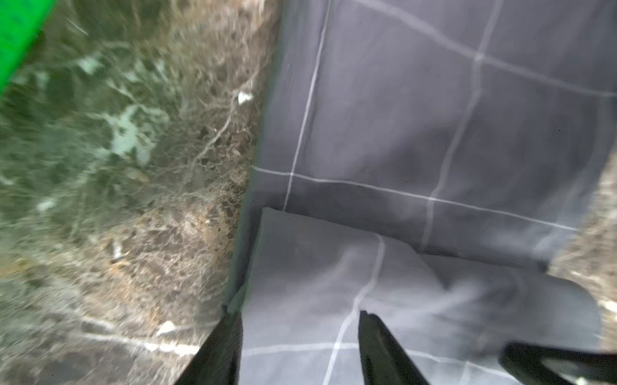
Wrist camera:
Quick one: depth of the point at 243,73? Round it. Close to 0.13 m.
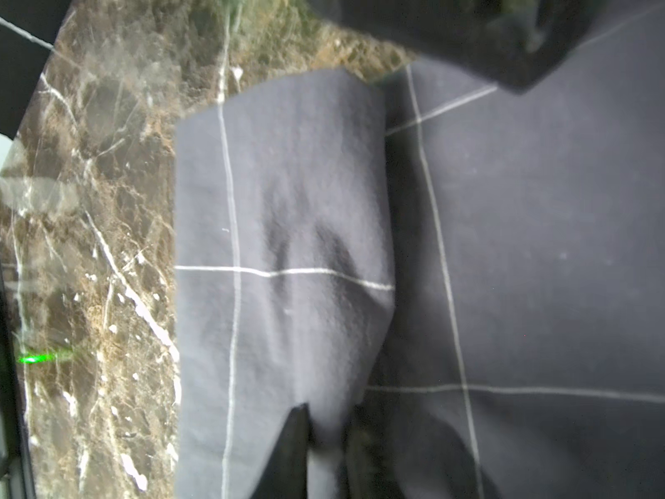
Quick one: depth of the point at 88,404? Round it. Close to 0.22 m.
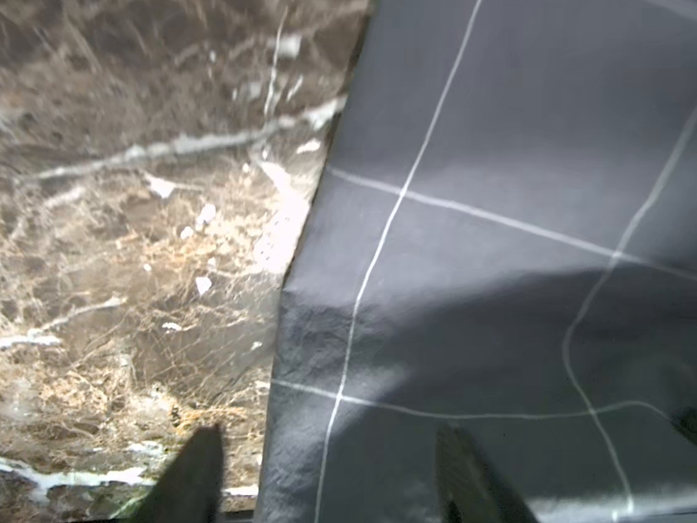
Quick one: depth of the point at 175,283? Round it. Close to 0.18 m.
